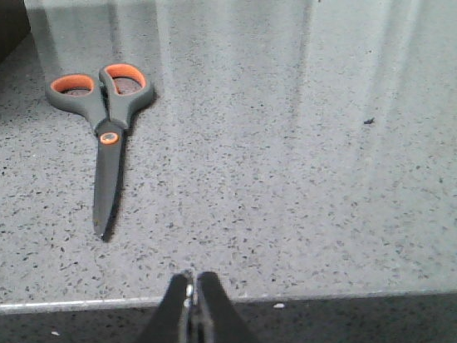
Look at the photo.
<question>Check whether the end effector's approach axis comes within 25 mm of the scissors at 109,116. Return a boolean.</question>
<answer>false</answer>
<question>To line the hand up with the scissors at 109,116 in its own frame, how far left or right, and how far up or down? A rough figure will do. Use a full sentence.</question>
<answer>It's 56 mm to the left and 21 mm up in the gripper's frame.</answer>
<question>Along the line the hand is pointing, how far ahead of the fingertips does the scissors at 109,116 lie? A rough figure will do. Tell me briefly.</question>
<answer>About 178 mm.</answer>
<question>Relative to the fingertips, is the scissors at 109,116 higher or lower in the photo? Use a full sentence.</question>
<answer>The scissors at 109,116 is higher in the photo.</answer>
